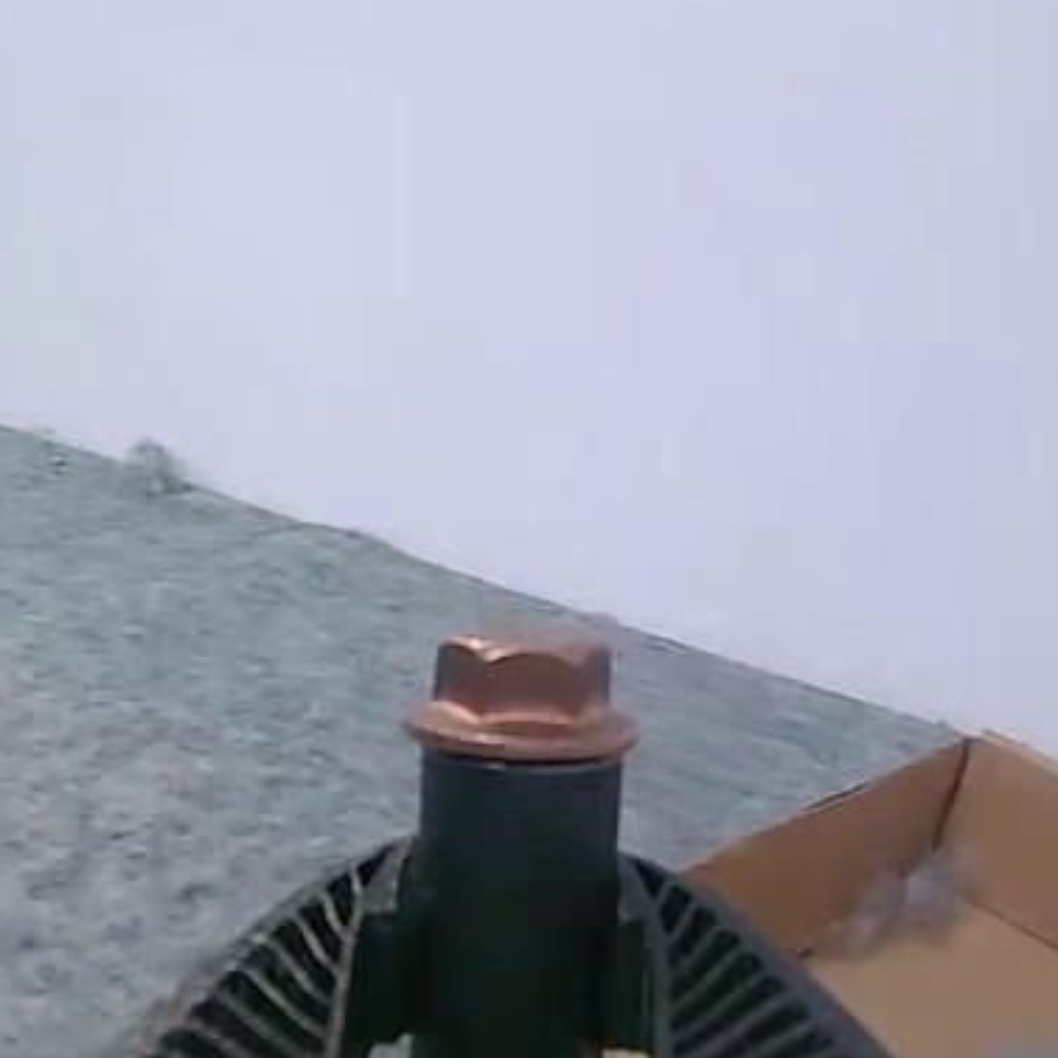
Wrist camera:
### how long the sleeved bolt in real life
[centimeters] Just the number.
1.7

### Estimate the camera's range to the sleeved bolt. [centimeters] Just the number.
11.5

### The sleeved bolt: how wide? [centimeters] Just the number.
1.1

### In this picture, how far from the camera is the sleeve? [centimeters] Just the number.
11.6

